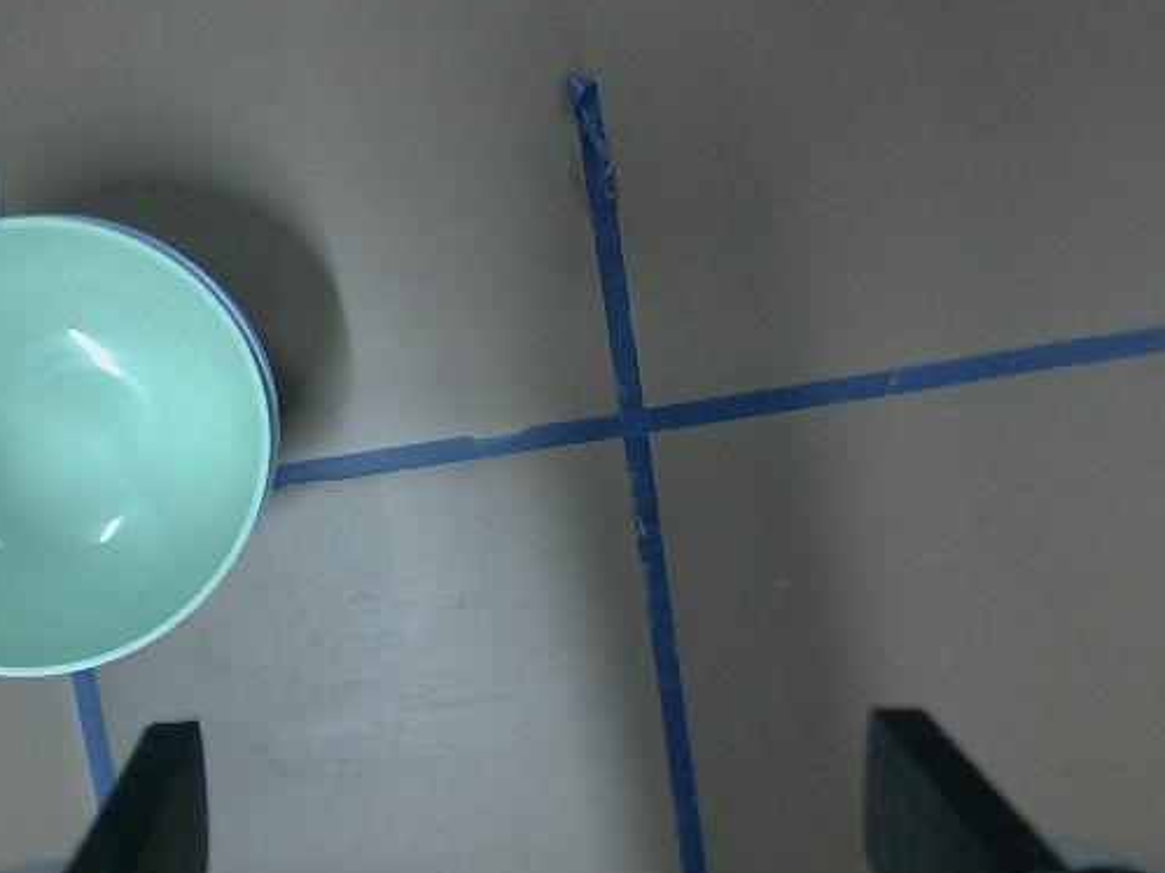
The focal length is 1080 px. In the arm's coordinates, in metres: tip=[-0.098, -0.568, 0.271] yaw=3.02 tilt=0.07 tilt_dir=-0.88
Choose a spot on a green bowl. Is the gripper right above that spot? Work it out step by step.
Green bowl: at (33, 418)
Going straight down, the gripper lands at: (512, 449)
Gap right in the image ≈ -0.186 m
Gap up in the image ≈ 0.017 m
Image right, in the arm's axes = (cos(yaw), sin(yaw)) = (cos(3.02), sin(3.02)) = (-0.993, 0.121)
Image up, in the arm's axes = (-sin(yaw), cos(yaw)) = (-0.121, -0.993)
Move = gap right × image right + gap up × image up = -0.186 × (-0.993, 0.121) + 0.017 × (-0.121, -0.993) = (0.183, -0.039) m
New position = tip + move = (-0.098, -0.568) + (0.183, -0.039) = (0.085, -0.607) m
Length of the move = √(0.183² + (-0.039)²) = 0.187 m
Lined up (within 0.02 m)? 0.187 ≥ 0.02, so no
